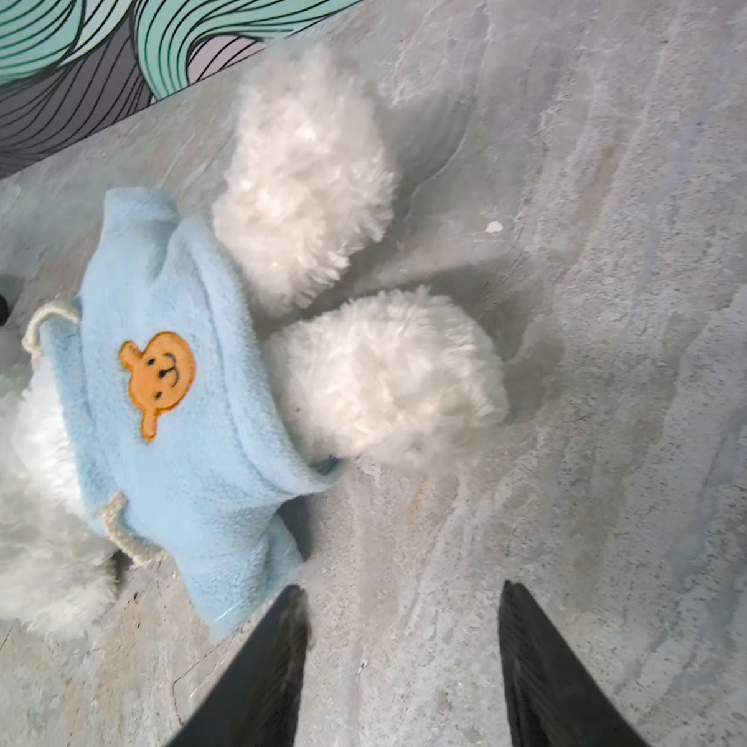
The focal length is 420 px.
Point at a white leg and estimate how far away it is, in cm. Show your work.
Position in the image: (385, 375)
Endpoints: (364, 298), (413, 467)
Apparent size = sqrt((413 - 364)^2 + (467 - 298)^2) = 176 px
True size ≈ 6.0 cm
Distance from the camera = focal length * true size / apparent size = 420 * 6.0 / 176 = 14.3 cm
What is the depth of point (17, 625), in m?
0.267
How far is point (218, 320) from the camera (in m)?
0.154
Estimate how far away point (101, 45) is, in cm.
44.4
